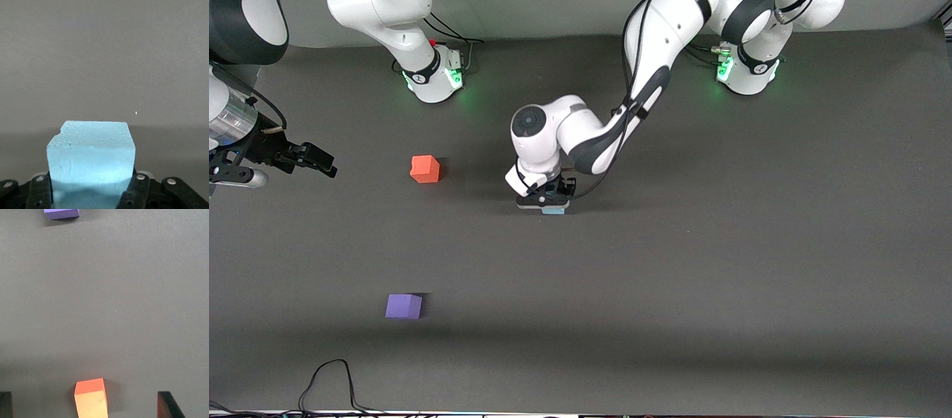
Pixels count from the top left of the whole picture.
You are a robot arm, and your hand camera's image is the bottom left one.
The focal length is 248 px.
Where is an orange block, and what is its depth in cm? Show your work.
Pixel: (91, 399)
Edges: (74, 403), (106, 398)
Apparent size = sqrt((106 - 74)**2 + (403 - 398)**2) = 32 px
Actual size ~ 6.5 cm
Distance = focal length * actual size / apparent size = 248 * 6.5 / 32 = 50.4 cm
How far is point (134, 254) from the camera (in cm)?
51.6
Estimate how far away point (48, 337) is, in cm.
54.4
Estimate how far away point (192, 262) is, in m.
0.517
